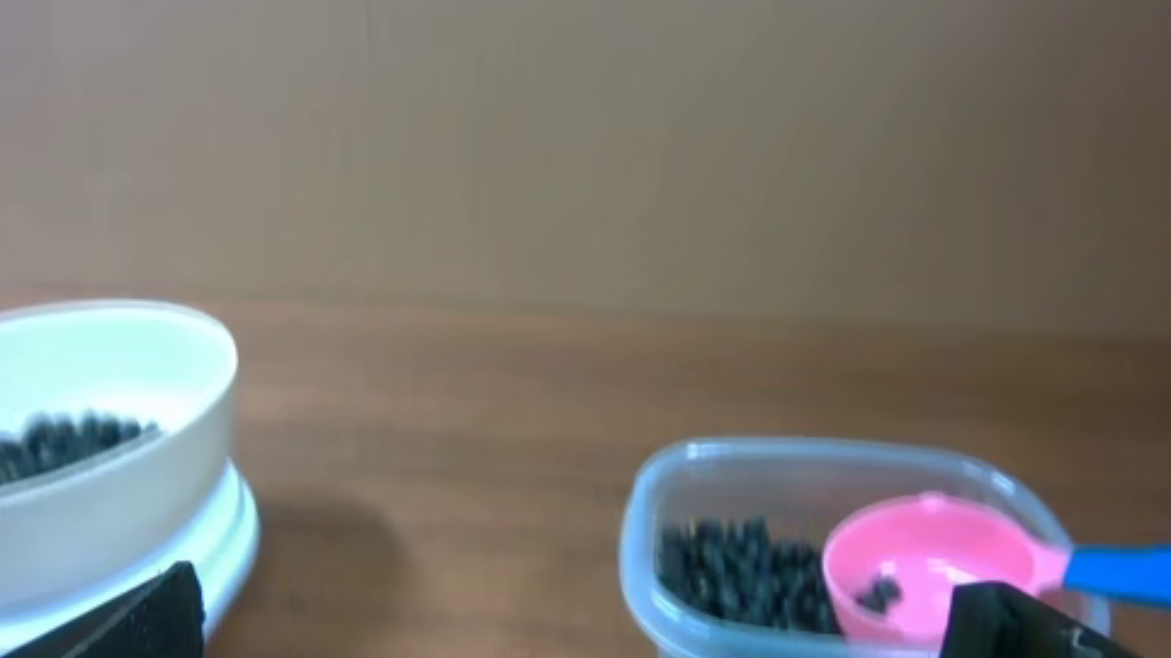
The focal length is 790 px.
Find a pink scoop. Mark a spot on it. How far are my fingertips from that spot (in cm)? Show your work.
Where the fingertips would meet: at (582, 618), depth ≈ 9.5 cm
Pink scoop: at (936, 540), depth ≈ 31.2 cm
Forward = object depth - fingertip depth = 31.2 - 9.5 = 21.7 cm
Right of the fingertips ≈ 14.0 cm
Down from the fingertips ≈ 4.9 cm
Total distance = sqrt(forward^2 + right^2 + down^2) = sqrt(21.7^2 + 14.0^2 + 4.9^2) = 26.3 cm
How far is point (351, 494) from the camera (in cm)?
42.4
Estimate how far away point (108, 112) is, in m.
0.607
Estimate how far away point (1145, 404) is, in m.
0.516
